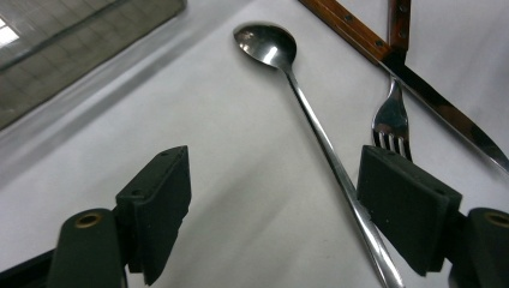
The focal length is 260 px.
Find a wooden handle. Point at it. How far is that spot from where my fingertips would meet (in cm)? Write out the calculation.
Where the fingertips would meet: at (276, 161), depth ≈ 11.4 cm
Wooden handle: at (354, 27), depth ≈ 17.7 cm
Ahead = object depth − fingertip depth = 17.7 − 11.4 = 6.3 cm
Right of the fingertips ≈ 5.9 cm
Down from the fingertips ≈ -8.8 cm
Straight-line distance = √(ahead² + right² + down²) = √(6.3² + 5.9² + (-8.8)²) = 12.3 cm
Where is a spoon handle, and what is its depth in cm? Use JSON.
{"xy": [389, 276], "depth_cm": 13.1}
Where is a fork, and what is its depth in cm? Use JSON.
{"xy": [389, 124], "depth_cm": 16.3}
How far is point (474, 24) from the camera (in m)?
0.212
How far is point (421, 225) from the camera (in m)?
0.070
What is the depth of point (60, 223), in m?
0.120
